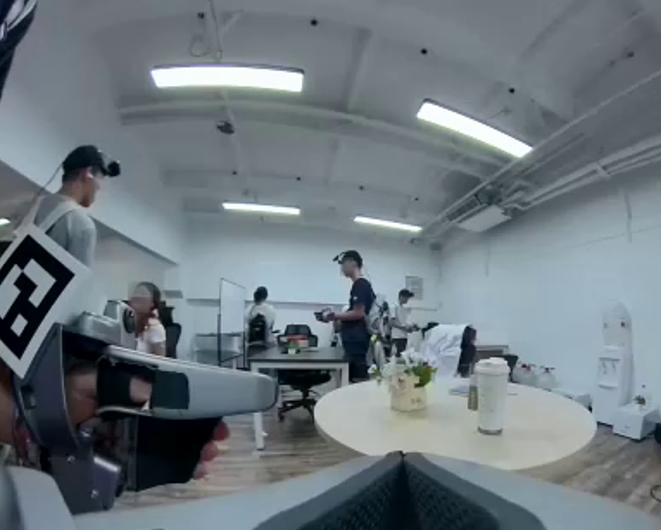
1. What is the depth value of pixel column 268, row 472? No need to be exact.
~5 feet.
2. What is the depth value of pixel column 603, row 202? No need to be exact.
~7 feet.
3. What is the depth value of pixel column 580, row 176? No need to be exact.
~7 feet.
4. What is the depth value of pixel column 444, row 256? No need to be exact.
~20 feet.
5. What is the depth value of pixel column 176, row 168? No need to be exact.
~15 feet.
